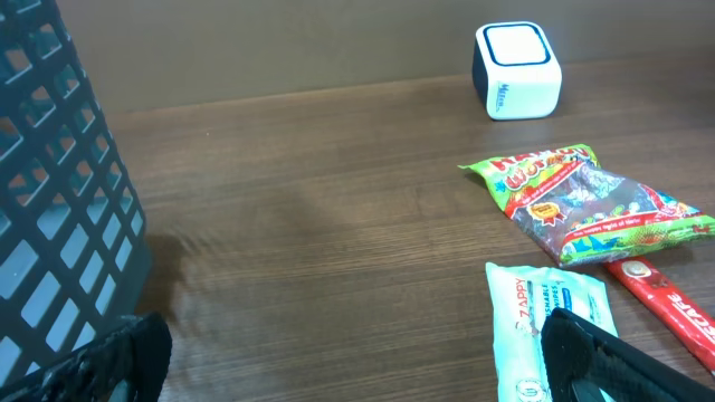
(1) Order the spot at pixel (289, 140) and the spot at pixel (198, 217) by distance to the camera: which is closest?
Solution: The spot at pixel (198, 217).
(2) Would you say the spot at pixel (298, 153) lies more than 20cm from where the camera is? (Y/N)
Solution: Y.
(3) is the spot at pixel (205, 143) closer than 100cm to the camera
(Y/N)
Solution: Y.
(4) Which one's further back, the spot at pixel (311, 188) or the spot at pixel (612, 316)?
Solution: The spot at pixel (311, 188).
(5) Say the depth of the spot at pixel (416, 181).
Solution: Roughly 38.2cm.
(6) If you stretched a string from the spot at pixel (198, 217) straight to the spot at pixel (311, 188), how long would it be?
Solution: Roughly 11.7cm.
